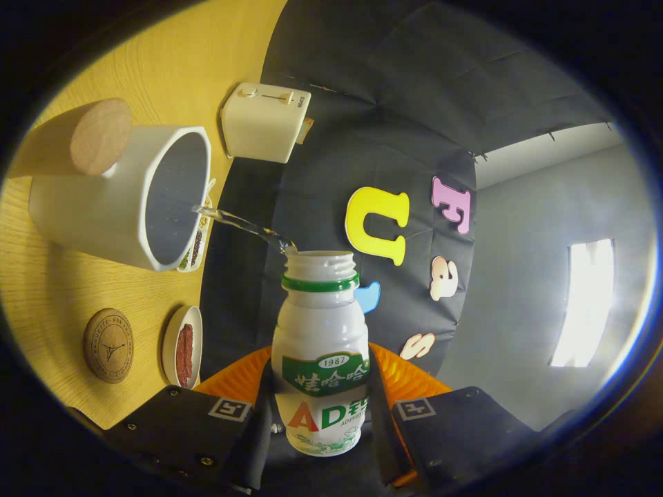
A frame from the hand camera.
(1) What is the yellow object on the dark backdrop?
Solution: It is a yellow cutout of the letter U.
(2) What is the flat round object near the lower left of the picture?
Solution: A round wooden coaster
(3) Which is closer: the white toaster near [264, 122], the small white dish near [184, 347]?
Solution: The small white dish
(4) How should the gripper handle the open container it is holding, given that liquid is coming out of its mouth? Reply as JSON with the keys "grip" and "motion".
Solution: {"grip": "firm enough not to slip, but gentle enough not to squeeze the sides", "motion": "tilt slowly and steadily, keeping the mouth aimed into the pot"}
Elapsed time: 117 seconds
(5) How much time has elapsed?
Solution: 117 seconds
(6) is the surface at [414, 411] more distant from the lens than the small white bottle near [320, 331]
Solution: No
